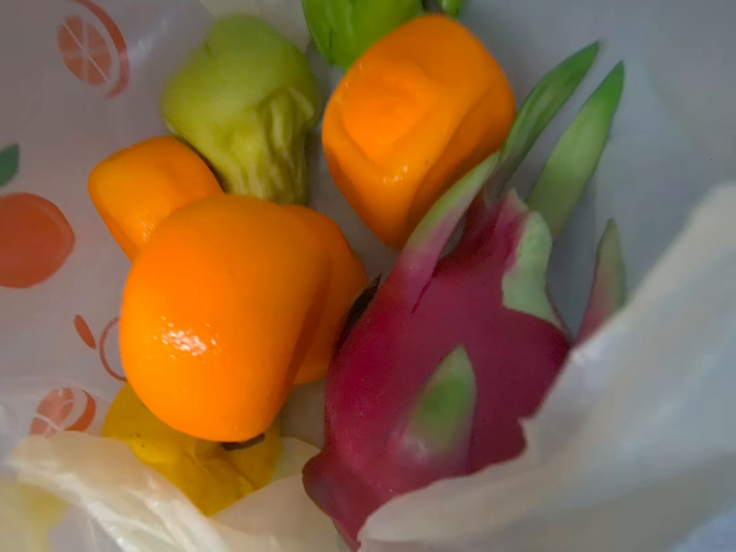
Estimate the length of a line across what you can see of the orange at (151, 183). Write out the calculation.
Physical span ≈ 5.1 cm
Edge pixels: (104, 220), (194, 152)
Span in pixels = √((194 - 104)² + (220 - 152)²) = 113 px
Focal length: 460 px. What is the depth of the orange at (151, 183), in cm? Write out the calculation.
Depth = focal length · physical span / span in pixels = 460 · 5.1 / 113 = 20.8 cm
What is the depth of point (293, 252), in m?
0.149
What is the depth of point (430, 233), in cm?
15.0
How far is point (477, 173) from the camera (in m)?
0.157
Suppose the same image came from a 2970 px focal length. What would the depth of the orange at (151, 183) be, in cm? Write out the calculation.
Depth = focal length · physical span / span in pixels = 2970 · 5.1 / 113 = 134.0 cm
